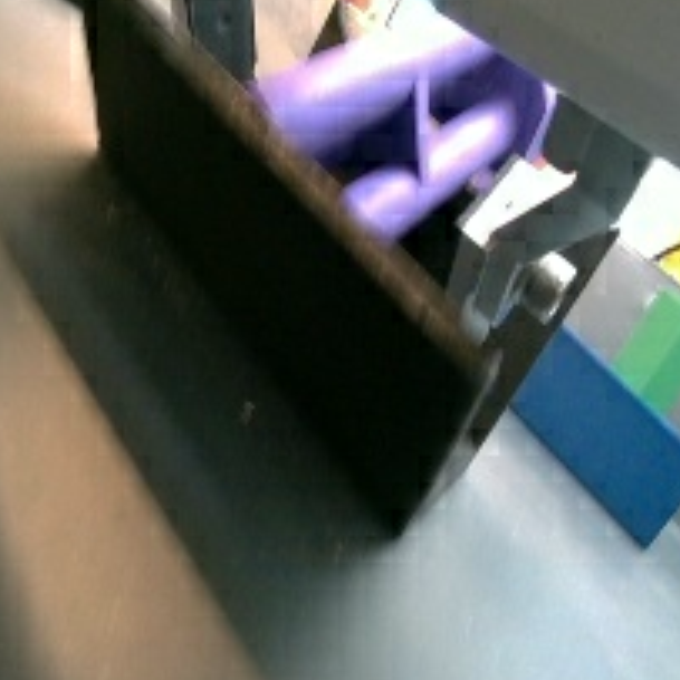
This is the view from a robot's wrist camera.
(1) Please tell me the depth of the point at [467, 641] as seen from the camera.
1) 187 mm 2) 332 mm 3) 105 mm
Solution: 3
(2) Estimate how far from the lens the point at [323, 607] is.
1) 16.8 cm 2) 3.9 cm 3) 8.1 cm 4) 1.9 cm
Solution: 3
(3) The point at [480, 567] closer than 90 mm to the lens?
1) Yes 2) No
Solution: 2
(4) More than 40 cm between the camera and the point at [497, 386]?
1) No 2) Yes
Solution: 1
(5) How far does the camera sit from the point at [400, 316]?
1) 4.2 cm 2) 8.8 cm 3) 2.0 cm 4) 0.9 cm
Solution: 2
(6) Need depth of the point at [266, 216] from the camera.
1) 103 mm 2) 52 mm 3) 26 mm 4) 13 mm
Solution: 1
